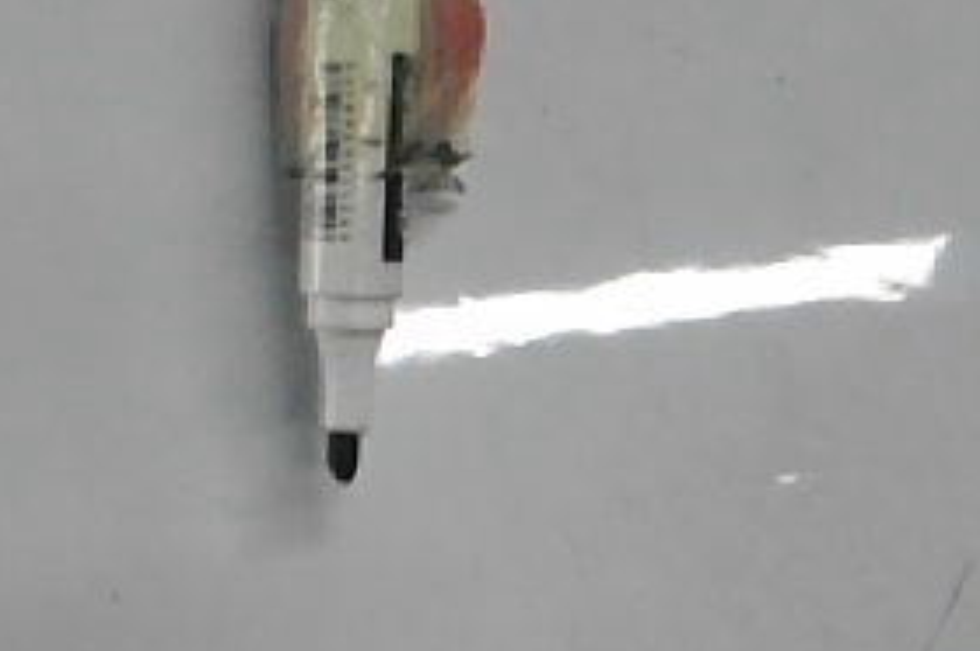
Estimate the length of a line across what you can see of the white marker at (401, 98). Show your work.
Physical size ≈ 2.9 cm
Opposite edges: (278, 98), (477, 98)
Size in pixels = 477 - 278 = 199 px
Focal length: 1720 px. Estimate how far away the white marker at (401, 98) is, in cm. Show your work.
Distance from the camera = focal length × physical size / size in pixels = 1720 × 2.9 / 199 = 25.1 cm
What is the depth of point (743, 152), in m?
0.258
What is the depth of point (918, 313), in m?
0.261
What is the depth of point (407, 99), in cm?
23.4
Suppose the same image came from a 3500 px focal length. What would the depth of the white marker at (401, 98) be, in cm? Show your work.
Distance from the camera = focal length × physical size / size in pixels = 3500 × 2.9 / 199 = 51.0 cm
